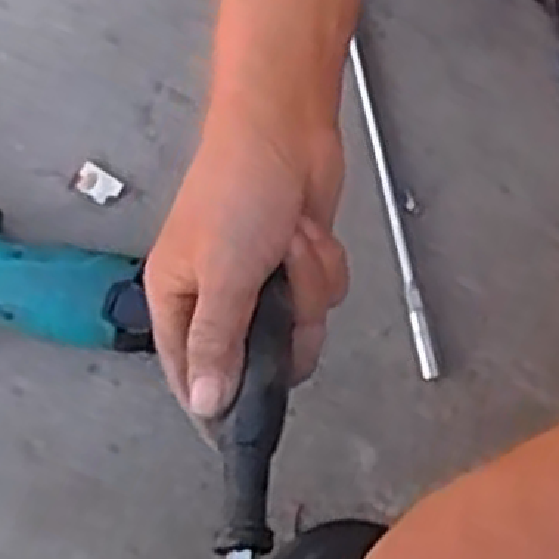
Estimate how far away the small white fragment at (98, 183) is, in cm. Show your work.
Edges: (77, 170), (120, 198)
True size ≈ 2.9 cm
Size in the image = √((120 − 77)² + (198 − 170)²) = 51 px
Focal length ≈ 1130 px
Depth = focal length × true size ÷ size in the image = 1130 × 2.9 ÷ 51 = 64.3 cm
